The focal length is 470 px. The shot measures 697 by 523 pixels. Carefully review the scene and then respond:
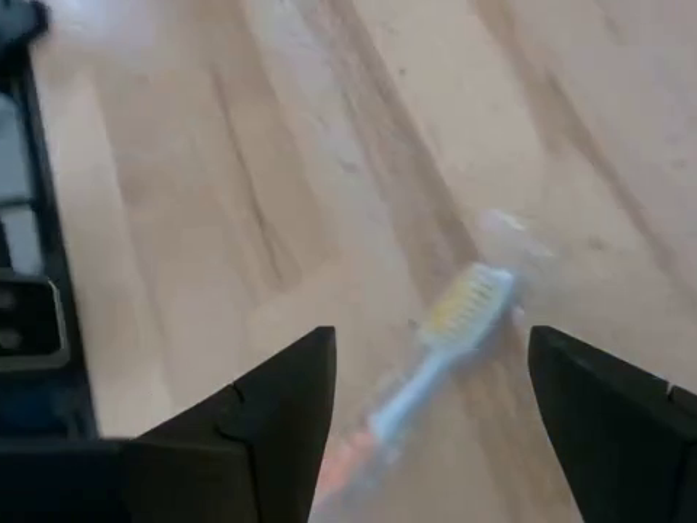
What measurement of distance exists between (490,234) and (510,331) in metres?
0.032

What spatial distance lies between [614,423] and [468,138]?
11.2 cm

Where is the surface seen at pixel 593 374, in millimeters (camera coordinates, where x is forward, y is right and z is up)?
(76, 41, -19)

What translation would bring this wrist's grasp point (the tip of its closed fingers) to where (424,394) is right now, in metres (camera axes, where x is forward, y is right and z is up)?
(0.045, 0.006, -0.025)

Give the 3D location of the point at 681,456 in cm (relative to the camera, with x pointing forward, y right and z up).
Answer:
(5.5, 4.2, -2.5)

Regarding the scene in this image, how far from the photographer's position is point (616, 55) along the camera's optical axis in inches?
5.52

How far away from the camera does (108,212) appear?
238 millimetres

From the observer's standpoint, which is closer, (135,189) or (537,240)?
(537,240)

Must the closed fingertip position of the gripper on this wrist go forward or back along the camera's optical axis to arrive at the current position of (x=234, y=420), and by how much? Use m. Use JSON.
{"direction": "back", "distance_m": 0.044}

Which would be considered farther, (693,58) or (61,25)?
(61,25)

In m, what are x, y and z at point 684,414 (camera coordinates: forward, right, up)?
(0.061, 0.047, -0.021)

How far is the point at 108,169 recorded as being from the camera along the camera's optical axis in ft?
0.798

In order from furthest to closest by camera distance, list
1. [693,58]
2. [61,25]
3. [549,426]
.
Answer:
[61,25], [693,58], [549,426]

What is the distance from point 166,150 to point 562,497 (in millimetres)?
213

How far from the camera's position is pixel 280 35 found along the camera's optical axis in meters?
0.204

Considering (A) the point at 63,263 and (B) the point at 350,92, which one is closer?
(B) the point at 350,92

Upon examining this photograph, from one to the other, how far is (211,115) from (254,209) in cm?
5.4

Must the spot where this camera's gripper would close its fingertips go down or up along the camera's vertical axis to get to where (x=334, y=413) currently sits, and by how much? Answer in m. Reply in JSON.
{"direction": "down", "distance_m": 0.035}

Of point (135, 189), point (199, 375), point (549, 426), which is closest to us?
point (549, 426)

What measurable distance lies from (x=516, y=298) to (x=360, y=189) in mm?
69

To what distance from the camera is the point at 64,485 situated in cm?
3.7

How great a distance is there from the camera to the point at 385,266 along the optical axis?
0.166 meters

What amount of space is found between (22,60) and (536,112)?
30.3 cm

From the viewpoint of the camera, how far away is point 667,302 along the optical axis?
12.4 centimetres

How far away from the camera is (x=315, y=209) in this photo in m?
0.183

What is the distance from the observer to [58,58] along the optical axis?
0.278 m

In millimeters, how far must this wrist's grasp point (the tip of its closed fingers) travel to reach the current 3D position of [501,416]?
52
